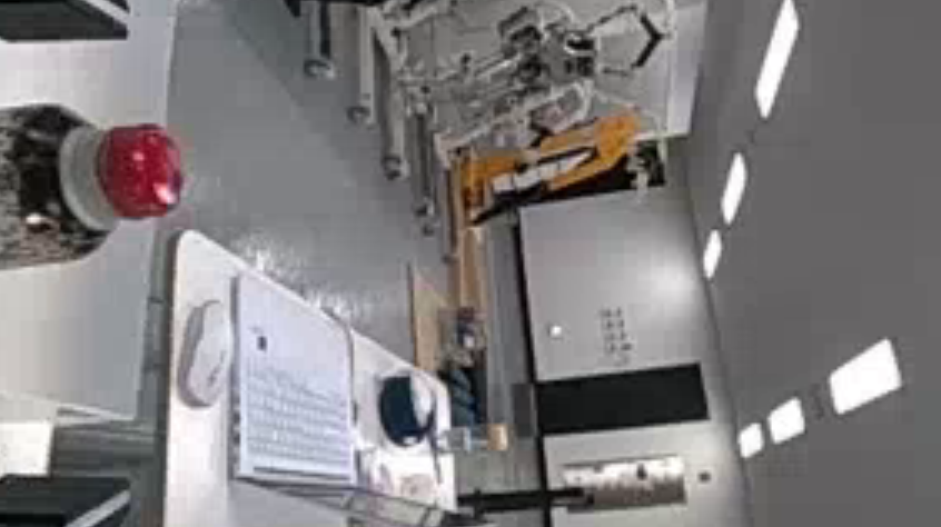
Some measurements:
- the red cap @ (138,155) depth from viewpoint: 27.4 cm
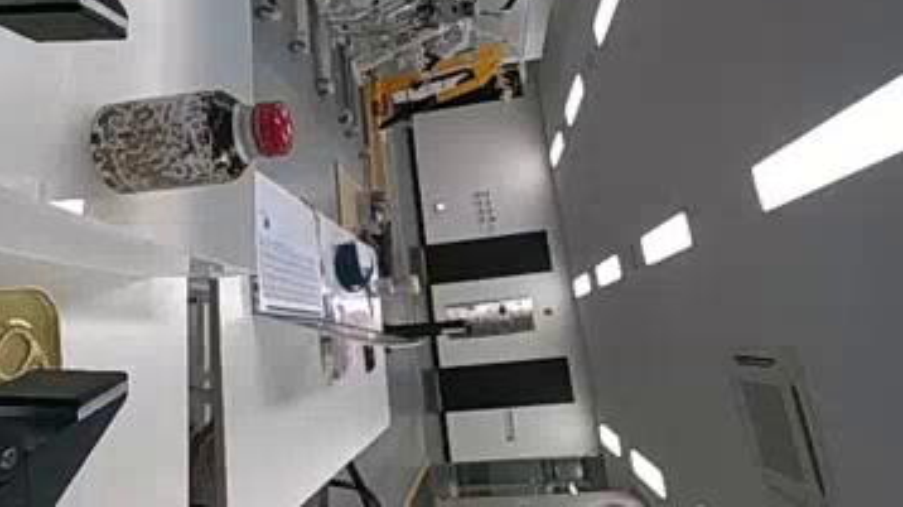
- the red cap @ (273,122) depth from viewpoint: 36.0 cm
